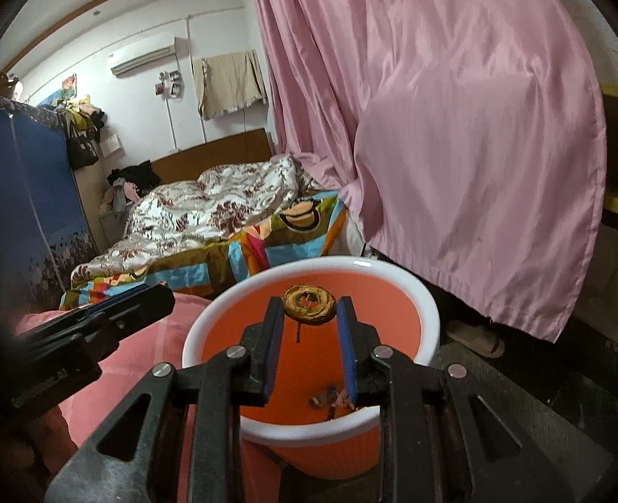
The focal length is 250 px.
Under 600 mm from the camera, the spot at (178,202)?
no

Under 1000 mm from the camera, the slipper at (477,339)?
yes

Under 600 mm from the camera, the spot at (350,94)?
no

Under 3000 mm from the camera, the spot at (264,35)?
yes

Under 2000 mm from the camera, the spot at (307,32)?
yes

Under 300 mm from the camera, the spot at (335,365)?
no

